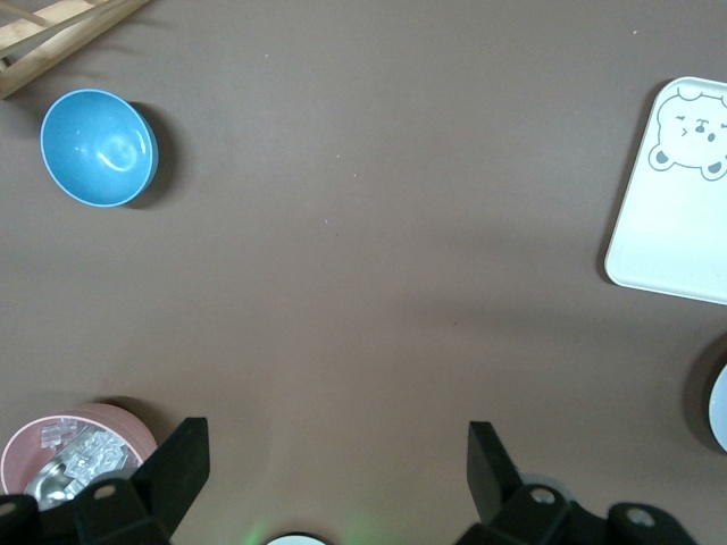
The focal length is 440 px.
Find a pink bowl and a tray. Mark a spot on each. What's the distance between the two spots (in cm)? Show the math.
Pink bowl: pixel (24, 457), depth ~ 61.8 cm
Tray: pixel (667, 249), depth ~ 58.6 cm
Difference in the image plane ~ 93.5 cm
Depth difference = 61.8 - 58.6 = 3.2 cm
Total distance = sqrt(difference in the image plane**2 + depth difference**2) = sqrt(93.5**2 + 3.2**2) = 93.6 cm
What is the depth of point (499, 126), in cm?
55.8
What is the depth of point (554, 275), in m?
0.600
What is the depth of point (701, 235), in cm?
58.1
